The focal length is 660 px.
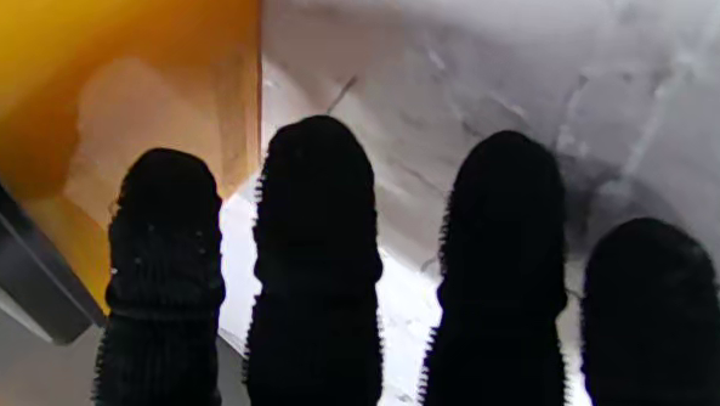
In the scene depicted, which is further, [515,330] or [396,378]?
[396,378]

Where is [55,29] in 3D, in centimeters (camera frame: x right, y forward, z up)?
(-4.5, 9.4, 2.5)

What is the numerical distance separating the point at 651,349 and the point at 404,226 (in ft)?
0.24

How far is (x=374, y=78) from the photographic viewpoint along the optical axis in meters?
0.12

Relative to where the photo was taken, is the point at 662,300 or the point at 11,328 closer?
the point at 662,300

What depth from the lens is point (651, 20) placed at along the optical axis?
0.08 meters

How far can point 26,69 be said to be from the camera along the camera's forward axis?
92 mm

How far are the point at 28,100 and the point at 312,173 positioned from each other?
43 millimetres

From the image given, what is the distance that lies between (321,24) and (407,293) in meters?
0.08

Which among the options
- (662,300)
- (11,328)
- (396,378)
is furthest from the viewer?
(11,328)

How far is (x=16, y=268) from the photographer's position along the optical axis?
0.342ft

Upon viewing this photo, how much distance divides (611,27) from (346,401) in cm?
5.8

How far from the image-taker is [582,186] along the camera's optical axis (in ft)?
0.33

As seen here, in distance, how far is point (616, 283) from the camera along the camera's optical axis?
9.2cm

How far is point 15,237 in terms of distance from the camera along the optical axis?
100 millimetres

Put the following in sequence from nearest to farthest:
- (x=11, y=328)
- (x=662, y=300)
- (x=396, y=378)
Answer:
1. (x=662, y=300)
2. (x=396, y=378)
3. (x=11, y=328)

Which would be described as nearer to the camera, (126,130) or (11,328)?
(126,130)

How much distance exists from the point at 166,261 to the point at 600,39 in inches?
2.51

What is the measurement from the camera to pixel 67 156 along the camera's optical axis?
0.10m

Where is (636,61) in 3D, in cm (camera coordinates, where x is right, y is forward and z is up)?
(3.3, 8.6, 1.7)

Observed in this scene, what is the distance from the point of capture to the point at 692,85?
8.3cm

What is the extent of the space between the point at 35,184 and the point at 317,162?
44 mm

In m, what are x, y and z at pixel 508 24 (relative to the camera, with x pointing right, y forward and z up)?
(0.020, 0.095, 0.024)
